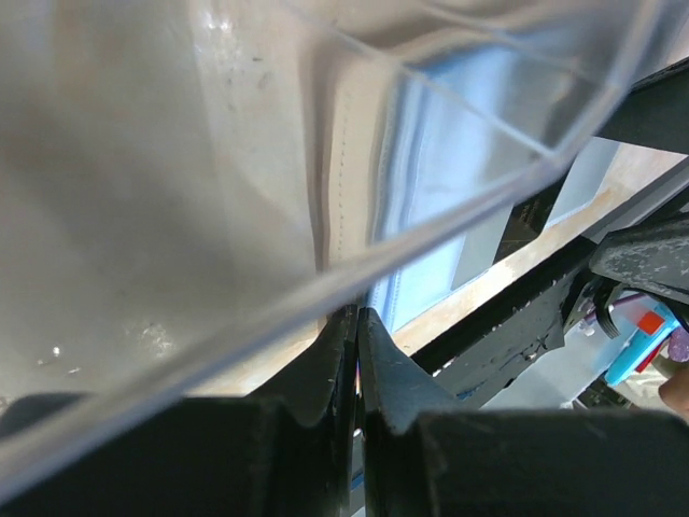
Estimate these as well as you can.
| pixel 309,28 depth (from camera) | 8.4 cm. |
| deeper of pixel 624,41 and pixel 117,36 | Pixel 624,41. |
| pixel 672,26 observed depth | 17.1 cm. |
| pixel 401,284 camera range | 16.3 cm. |
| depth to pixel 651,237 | 11.4 cm. |
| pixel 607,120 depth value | 16.1 cm. |
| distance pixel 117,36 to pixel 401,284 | 11.7 cm. |
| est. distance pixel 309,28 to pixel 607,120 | 12.6 cm. |
